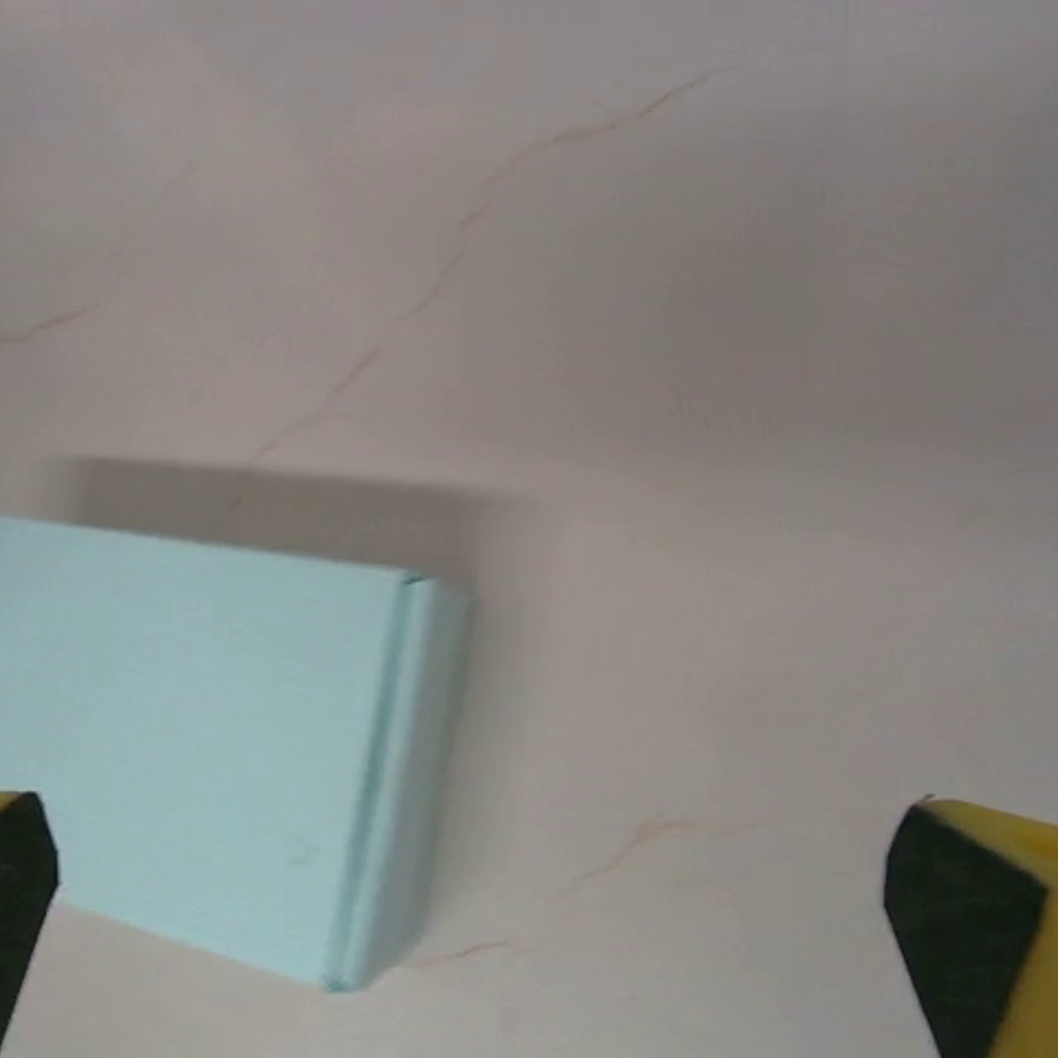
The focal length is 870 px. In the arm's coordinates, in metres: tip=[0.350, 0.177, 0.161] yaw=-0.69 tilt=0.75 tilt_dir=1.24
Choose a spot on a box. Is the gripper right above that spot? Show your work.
Box: at (177, 752)
Where the gripper would land: (634, 773)
Error right in the image ≈ -0.116 m
Error up in the image ≈ 0.004 m
Image right, in the arm's axes = (cos(yaw), sin(yaw)) = (cos(-0.69), sin(-0.69)) = (0.771, -0.637)
Image up, in the arm's axes = (-sin(yaw), cos(yaw)) = (0.637, 0.771)
Move = error right × image right + error up × image up = -0.116 × (0.771, -0.637) + 0.004 × (0.637, 0.771) = (-0.087, 0.077) m
New position = tip + move = (0.350, 0.177) + (-0.087, 0.077) = (0.263, 0.254) m
Length of the move = √((-0.087)² + 0.077²) = 0.116 m
Lined up (within 0.02 m)? 0.116 ≥ 0.02, so no
